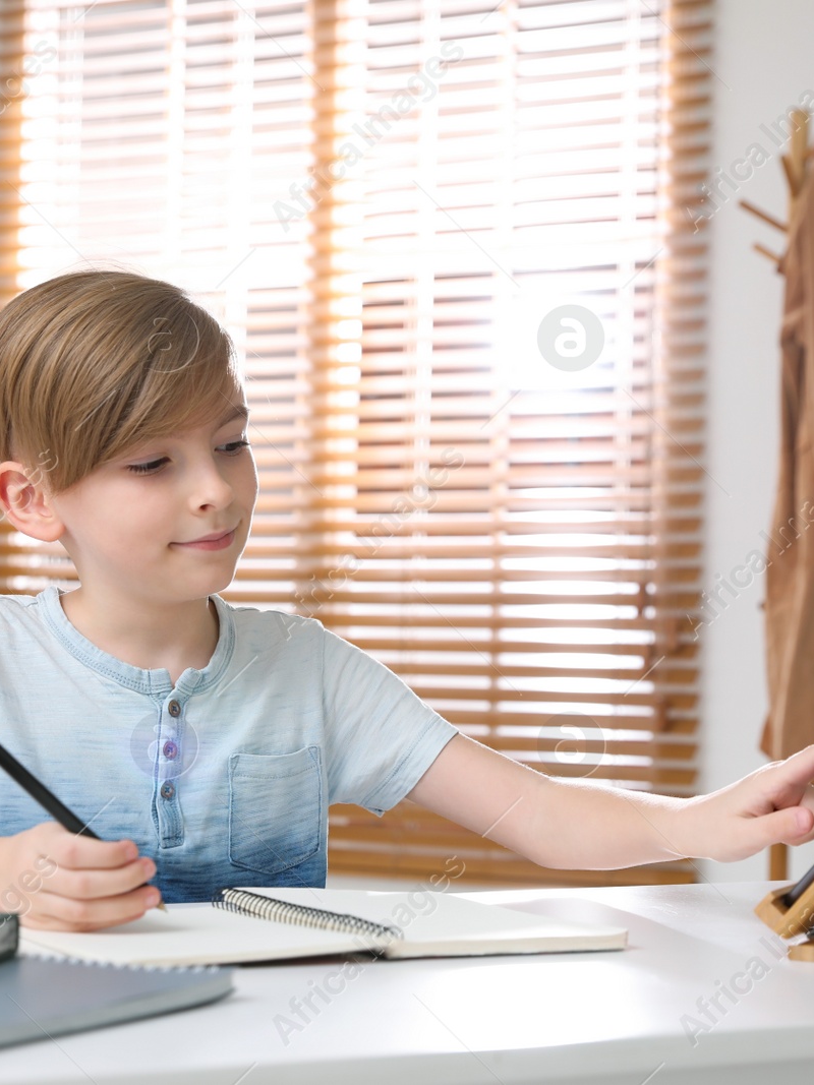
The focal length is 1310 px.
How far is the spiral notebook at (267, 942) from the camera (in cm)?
75.0
